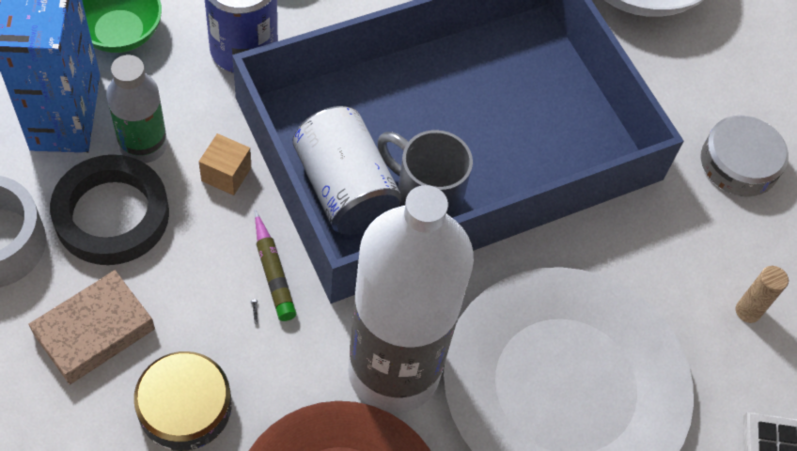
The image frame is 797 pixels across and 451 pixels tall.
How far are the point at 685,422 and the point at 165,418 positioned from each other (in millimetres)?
474

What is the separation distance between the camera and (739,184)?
3.924ft

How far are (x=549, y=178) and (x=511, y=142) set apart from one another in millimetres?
57

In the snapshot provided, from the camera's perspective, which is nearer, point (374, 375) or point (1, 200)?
point (374, 375)

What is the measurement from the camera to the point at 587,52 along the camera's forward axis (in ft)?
4.154

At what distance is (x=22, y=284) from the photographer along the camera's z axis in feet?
3.628

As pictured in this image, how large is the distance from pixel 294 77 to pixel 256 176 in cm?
12.1

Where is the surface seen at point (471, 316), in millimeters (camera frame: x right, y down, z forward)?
(70, 87, 1109)

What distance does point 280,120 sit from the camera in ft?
3.989

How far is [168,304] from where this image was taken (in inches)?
43.59

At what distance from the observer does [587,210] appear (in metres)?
1.195

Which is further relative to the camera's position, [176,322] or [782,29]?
[782,29]

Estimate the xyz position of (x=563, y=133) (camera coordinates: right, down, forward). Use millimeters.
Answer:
(176, -98, 1236)

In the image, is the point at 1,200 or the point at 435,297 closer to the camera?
the point at 435,297

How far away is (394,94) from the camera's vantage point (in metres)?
1.244

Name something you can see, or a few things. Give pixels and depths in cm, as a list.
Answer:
- can [182,400]: 102.5 cm

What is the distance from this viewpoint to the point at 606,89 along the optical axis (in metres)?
1.255

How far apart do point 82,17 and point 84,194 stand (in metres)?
0.174
